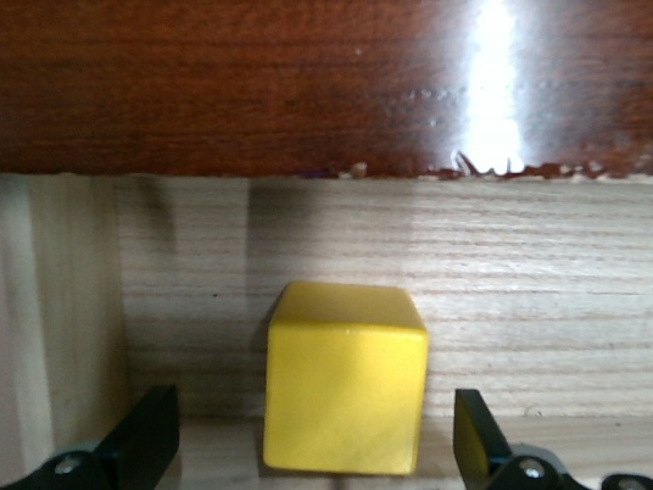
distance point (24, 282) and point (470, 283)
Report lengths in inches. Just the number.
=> 6
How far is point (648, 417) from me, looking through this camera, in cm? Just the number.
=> 20
